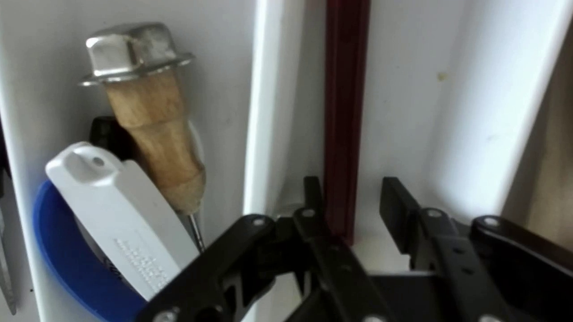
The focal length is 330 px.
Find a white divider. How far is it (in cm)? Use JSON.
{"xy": [264, 107], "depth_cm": 11.7}
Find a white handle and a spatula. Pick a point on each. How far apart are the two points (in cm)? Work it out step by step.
White handle: at (121, 215), depth ~ 12.9 cm
Spatula: at (344, 111), depth ~ 15.4 cm
Gap across the image ~ 10.2 cm
Depth gap = 15.4 - 12.9 = 2.5 cm
Total distance = sqrt(gap across the image**2 + depth gap**2) = sqrt(10.2**2 + 2.5**2) = 10.5 cm
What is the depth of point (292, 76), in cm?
13.6
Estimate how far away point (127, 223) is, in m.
0.131
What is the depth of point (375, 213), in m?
0.179
